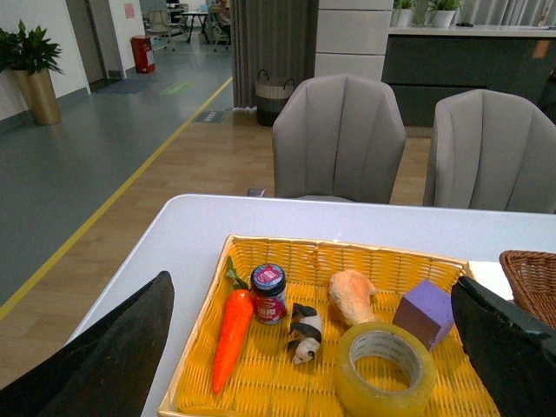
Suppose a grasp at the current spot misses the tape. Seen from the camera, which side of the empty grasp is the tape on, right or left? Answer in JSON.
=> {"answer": "right"}
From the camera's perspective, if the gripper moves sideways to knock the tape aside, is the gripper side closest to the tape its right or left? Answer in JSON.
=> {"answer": "right"}
